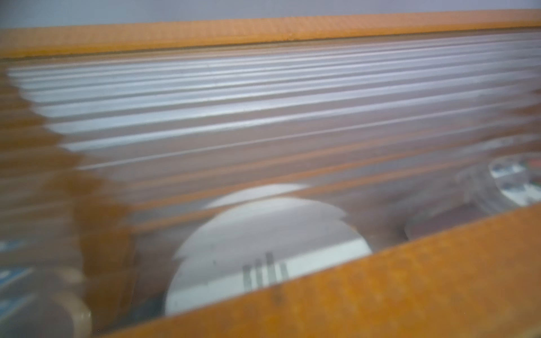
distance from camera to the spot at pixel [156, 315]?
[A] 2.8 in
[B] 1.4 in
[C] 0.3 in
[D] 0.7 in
A
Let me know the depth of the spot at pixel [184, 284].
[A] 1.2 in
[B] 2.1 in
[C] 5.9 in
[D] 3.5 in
D
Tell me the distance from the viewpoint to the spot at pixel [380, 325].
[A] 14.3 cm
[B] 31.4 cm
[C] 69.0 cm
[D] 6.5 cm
D
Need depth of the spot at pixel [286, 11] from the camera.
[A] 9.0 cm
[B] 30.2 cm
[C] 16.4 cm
B
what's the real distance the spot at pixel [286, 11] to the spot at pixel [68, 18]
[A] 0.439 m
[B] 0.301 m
B
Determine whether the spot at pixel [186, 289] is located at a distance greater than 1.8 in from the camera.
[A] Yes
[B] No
A
